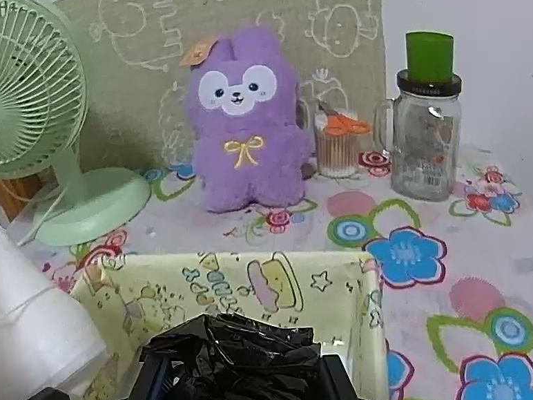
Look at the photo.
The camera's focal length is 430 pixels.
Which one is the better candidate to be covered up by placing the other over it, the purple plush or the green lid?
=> The green lid
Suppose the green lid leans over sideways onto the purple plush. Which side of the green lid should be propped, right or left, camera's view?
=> Left
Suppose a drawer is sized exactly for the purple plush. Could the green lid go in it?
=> Yes
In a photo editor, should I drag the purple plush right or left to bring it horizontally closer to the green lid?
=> Right
